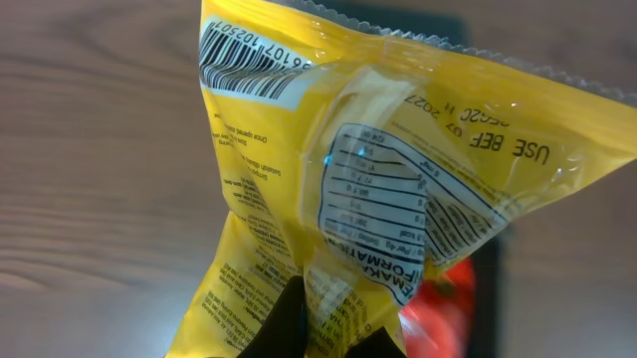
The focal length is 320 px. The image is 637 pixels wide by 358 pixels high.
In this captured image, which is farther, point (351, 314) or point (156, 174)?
point (156, 174)

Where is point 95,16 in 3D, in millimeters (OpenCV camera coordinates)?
(-231, -167, 326)

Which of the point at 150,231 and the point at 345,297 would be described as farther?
the point at 150,231

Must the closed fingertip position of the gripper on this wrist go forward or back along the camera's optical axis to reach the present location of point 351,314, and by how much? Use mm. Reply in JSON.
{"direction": "back", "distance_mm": 26}

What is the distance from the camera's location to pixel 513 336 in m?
0.342

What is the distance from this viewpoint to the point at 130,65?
326 mm

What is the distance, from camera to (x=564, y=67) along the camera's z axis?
37.8 cm

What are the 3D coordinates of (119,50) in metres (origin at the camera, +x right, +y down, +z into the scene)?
(-0.205, -0.132, 0.326)

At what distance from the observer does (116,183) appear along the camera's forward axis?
0.314 meters

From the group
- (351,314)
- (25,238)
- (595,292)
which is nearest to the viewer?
(351,314)

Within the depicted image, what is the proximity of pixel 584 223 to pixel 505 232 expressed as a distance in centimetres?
9.9

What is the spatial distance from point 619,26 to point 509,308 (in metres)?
0.366

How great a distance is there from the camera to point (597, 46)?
385mm

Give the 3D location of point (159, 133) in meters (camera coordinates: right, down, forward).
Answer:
(-0.162, -0.046, 0.323)

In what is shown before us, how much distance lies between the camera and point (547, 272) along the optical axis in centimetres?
35.2

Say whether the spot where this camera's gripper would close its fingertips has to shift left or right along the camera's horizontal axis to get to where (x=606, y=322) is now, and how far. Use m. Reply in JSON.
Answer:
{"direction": "right", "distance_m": 0.317}

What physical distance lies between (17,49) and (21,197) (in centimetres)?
14.7

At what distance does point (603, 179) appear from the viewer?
37.0 centimetres

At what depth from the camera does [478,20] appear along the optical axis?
371 millimetres

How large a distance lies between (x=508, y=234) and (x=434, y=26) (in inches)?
9.68

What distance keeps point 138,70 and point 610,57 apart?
0.538m

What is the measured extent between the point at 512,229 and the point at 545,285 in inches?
2.85

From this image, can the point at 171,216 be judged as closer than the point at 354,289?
No

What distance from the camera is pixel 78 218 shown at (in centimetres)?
30.8

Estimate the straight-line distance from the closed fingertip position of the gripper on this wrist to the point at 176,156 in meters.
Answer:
0.275

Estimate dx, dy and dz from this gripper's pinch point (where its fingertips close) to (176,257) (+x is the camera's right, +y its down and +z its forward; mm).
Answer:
(-140, 42, 219)

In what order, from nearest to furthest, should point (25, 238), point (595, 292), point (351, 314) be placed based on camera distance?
point (351, 314) → point (25, 238) → point (595, 292)
